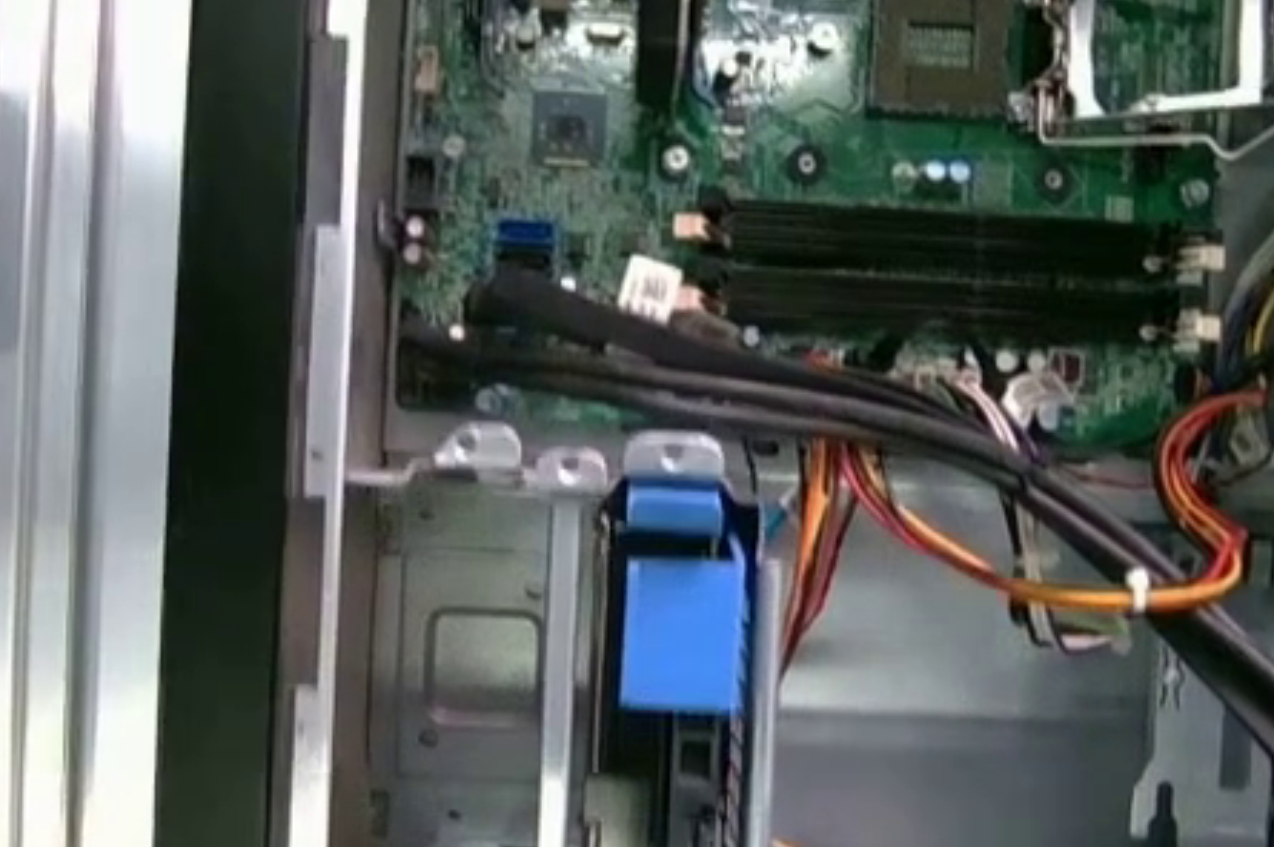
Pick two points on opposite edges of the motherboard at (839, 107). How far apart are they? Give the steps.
True size ≈ 22.9 cm
Edge pixels: (407, 80), (1184, 130)
Size in the image = sqrt((1184 - 407)^2 + (130 - 80)^2) = 779 px
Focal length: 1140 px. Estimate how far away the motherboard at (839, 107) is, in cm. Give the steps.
Depth = focal length * true size / size in the image = 1140 * 22.9 / 779 = 33.5 cm
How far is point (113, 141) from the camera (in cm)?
35.1
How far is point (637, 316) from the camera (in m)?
0.268
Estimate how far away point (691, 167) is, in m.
0.337
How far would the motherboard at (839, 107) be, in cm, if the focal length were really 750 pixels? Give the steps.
Depth = focal length * true size / size in the image = 750 * 22.9 / 779 = 22.0 cm
